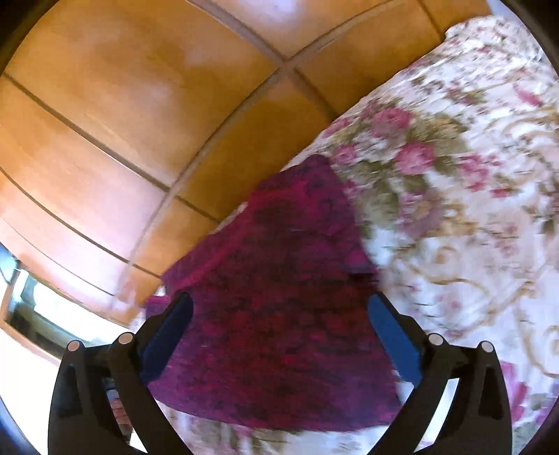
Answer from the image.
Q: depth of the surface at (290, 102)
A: I'd estimate 40.2 cm.
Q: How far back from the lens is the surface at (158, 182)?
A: Roughly 49.6 cm.
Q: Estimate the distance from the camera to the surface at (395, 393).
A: Somewhere near 11.5 cm.
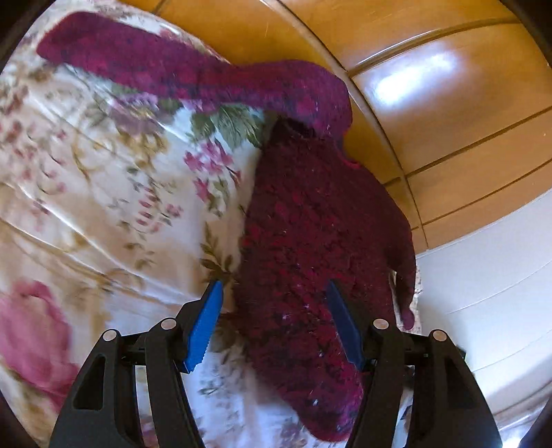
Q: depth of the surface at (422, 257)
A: I'd estimate 114.1 cm.
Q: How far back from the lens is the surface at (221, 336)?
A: Roughly 12.8 cm.
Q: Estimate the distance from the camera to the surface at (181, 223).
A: Somewhere near 14.1 cm.
